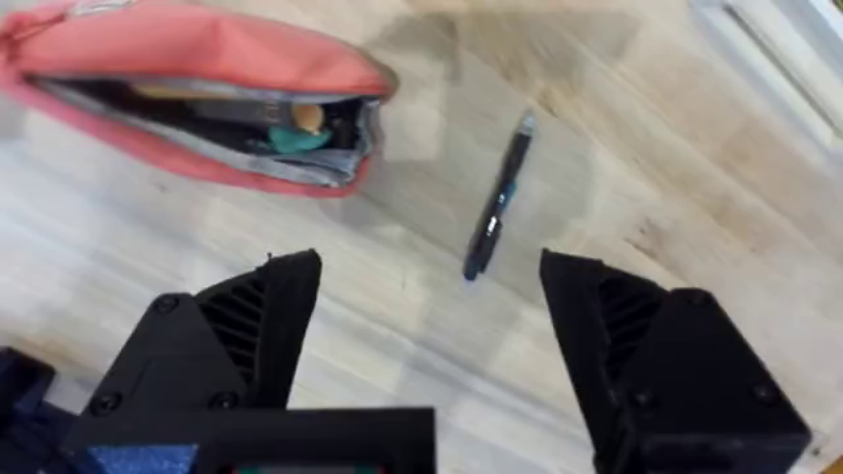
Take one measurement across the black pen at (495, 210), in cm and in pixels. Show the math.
Actual span ≈ 13.9 cm
Edges: (468, 280), (533, 117)
Span in pixels = √((533 − 468)² + (280 − 117)²) = 175 px
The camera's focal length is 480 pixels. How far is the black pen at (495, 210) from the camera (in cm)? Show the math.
Depth = focal length × actual span / span in pixels = 480 × 13.9 / 175 = 38.1 cm
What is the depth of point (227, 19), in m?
0.27
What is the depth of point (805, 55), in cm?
35.0
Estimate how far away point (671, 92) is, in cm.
36.3
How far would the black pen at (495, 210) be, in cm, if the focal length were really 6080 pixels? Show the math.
Depth = focal length × actual span / span in pixels = 6080 × 13.9 / 175 = 482.9 cm
